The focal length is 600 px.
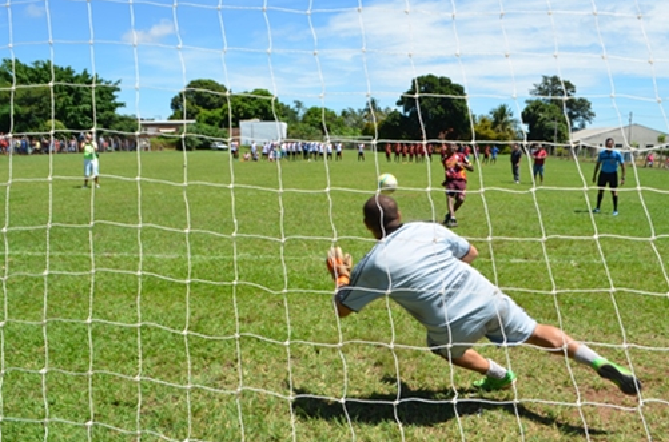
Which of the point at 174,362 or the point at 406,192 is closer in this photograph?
the point at 174,362

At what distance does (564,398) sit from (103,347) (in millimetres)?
3315

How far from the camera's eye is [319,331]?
491 cm

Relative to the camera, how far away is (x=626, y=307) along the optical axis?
548cm

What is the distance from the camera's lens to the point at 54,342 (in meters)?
4.68

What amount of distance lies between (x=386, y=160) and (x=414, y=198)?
2260 cm

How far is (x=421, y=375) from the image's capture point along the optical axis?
410cm

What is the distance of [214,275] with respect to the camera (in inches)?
263

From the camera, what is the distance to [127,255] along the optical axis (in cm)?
788

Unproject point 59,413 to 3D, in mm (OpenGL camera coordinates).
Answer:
(-1651, -1156, -3596)

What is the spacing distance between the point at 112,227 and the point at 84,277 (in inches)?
146

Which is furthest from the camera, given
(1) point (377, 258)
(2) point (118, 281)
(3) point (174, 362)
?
(2) point (118, 281)

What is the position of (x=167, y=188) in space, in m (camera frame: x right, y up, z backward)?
(-4.76, 0.91, -17.17)

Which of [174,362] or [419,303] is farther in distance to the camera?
[174,362]

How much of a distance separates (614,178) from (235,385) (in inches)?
409

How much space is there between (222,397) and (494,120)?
3956mm

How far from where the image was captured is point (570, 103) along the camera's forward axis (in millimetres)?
3780

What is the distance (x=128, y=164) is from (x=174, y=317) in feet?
97.4

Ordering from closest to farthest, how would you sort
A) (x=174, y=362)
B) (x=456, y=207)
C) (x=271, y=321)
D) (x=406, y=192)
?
(x=174, y=362), (x=271, y=321), (x=456, y=207), (x=406, y=192)

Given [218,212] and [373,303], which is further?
[218,212]

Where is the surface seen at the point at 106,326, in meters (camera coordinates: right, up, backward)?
(-1.90, -0.88, -4.99)

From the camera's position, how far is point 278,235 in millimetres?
9824

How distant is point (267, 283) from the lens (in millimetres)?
6411
